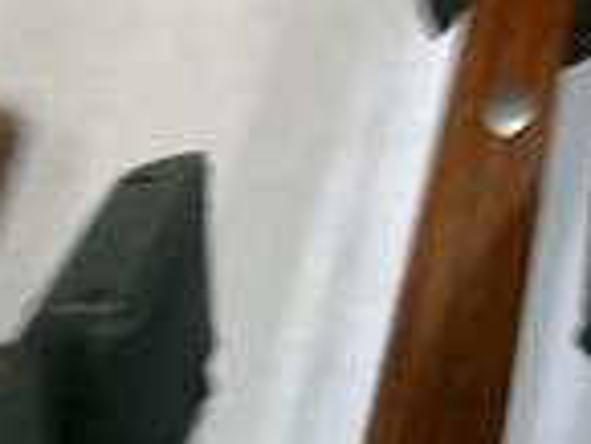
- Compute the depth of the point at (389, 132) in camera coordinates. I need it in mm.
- About 172 mm.
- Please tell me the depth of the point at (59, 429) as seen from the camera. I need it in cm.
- About 7.2 cm.
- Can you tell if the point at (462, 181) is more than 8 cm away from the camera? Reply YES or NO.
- YES.
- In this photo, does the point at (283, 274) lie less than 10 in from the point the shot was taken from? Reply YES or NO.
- YES.
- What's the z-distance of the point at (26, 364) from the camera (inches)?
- About 2.7 in.
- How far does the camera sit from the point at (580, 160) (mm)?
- About 171 mm.
